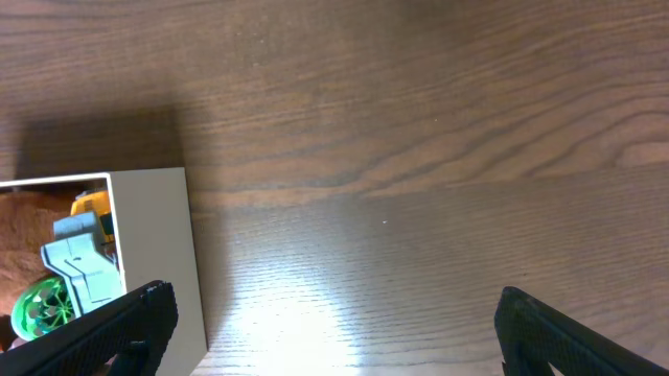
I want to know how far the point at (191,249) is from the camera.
The camera is 12.8 in from the point at (191,249).
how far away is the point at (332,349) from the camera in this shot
12.9 in from the camera.
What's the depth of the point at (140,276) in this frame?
It's about 9.7 in away.
